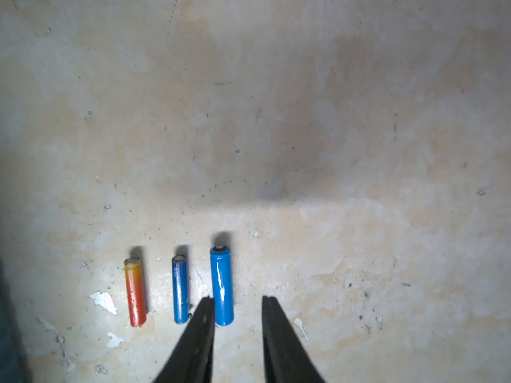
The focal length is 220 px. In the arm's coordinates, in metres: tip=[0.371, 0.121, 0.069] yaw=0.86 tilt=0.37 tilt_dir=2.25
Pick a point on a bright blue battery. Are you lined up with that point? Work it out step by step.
Bright blue battery: pixel (219, 251)
Where the gripper would land: (224, 264)
Offset right in the image ≈ -0.004 m
Offset up in the image ≈ 0.007 m
Image right, in the arm's axes = (cos(yaw), sin(yaw)) = (cos(0.86), sin(0.86)) = (0.652, 0.758)
Image up, in the arm's axes = (-sin(yaw), cos(yaw)) = (-0.758, 0.652)
Move = offset right × image right + offset up × image up = -0.004 × (0.652, 0.758) + 0.007 × (-0.758, 0.652) = (-0.008, 0.002) m
Target = tip + move = (0.371, 0.121) + (-0.008, 0.002) = (0.363, 0.123) m
Length of the move = √((-0.008)² + 0.002²) = 0.008 m
Lined up (within 0.02 m)? 0.008 < 0.02, so yes
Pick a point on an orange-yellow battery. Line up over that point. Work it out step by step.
Orange-yellow battery: pixel (134, 280)
Where the gripper would land: (224, 264)
Offset right in the image ≈ -0.059 m
Offset up in the image ≈ -0.010 m
Image right, in the arm's axes = (cos(yaw), sin(yaw)) = (cos(0.86), sin(0.86)) = (0.652, 0.758)
Image up, in the arm's axes = (-sin(yaw), cos(yaw)) = (-0.758, 0.652)
Move = offset right × image right + offset up × image up = -0.059 × (0.652, 0.758) + (-0.010) × (-0.758, 0.652) = (-0.031, -0.051) m
Target = tip + move = (0.371, 0.121) + (-0.031, -0.051) = (0.340, 0.070) m
Length of the move = √((-0.031)² + (-0.051)²) = 0.060 m
Already lined up (within 0.02 m)? 0.060 ≥ 0.02, so no
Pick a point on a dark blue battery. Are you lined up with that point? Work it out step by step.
Dark blue battery: pixel (179, 261)
Where the gripper would land: (224, 264)
Offset right in the image ≈ -0.030 m
Offset up in the image ≈ 0.001 m
Image right, in the arm's axes = (cos(yaw), sin(yaw)) = (cos(0.86), sin(0.86)) = (0.652, 0.758)
Image up, in the arm's axes = (-sin(yaw), cos(yaw)) = (-0.758, 0.652)
Move = offset right × image right + offset up × image up = -0.030 × (0.652, 0.758) + 0.001 × (-0.758, 0.652) = (-0.020, -0.022) m
Target = tip + move = (0.371, 0.121) + (-0.020, -0.022) = (0.351, 0.099) m
Length of the move = √((-0.020)² + (-0.022)²) = 0.030 m
Lined up (within 0.02 m)? 0.030 ≥ 0.02, so no
